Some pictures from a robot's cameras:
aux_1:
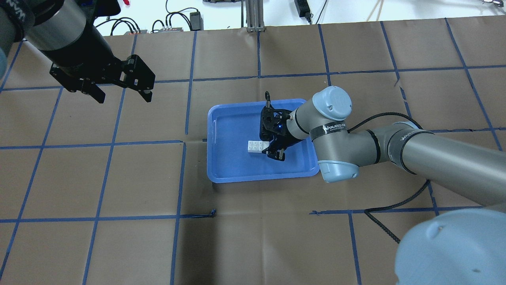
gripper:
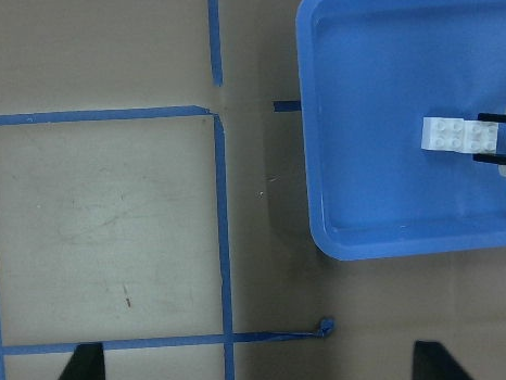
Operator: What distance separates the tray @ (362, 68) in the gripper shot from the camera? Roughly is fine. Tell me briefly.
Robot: From the lens, the tray @ (362, 68) in the gripper shot is about 0.51 m away.
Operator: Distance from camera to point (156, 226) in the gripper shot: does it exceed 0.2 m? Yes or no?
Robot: yes
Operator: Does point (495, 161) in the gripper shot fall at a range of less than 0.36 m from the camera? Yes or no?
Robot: no
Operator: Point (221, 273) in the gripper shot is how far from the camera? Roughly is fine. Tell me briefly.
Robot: The camera sees point (221, 273) in the gripper shot at a depth of 0.53 m.
